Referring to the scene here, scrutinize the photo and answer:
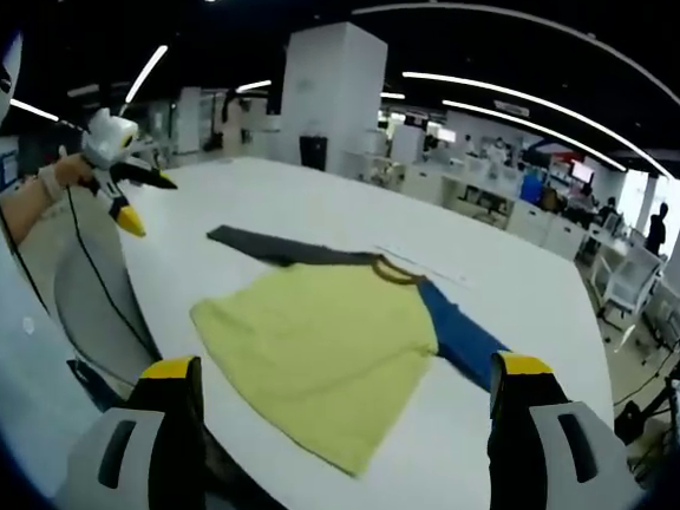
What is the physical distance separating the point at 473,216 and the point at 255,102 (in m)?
6.179

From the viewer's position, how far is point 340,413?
27.1cm

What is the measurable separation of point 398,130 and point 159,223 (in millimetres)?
2433

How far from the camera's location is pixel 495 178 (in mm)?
2021

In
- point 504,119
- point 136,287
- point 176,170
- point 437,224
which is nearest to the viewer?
point 136,287

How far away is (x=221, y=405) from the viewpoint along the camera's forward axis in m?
0.254

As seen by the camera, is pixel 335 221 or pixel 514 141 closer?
pixel 335 221

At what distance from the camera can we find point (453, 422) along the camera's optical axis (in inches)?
10.15

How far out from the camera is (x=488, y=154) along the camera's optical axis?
15.805ft

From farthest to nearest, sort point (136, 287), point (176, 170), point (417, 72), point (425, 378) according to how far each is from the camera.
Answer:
point (417, 72) → point (176, 170) → point (136, 287) → point (425, 378)

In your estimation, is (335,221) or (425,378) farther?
(335,221)

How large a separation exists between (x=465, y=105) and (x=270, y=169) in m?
6.410

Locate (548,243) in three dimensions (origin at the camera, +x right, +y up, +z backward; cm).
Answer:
(191.1, 9.2, -170.9)

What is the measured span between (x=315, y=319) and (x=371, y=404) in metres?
0.180

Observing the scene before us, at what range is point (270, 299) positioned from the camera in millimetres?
449

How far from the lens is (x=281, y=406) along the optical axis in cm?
27.1

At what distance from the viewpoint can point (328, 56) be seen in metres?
2.425

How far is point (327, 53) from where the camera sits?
2.421 meters

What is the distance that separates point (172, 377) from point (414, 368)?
1.125ft

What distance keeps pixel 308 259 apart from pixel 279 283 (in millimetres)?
118

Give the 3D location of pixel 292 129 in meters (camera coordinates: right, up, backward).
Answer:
(-0.676, 1.753, -3.141)

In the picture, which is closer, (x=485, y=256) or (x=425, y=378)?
(x=425, y=378)

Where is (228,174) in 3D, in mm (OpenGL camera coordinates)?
(-664, 477, -1327)
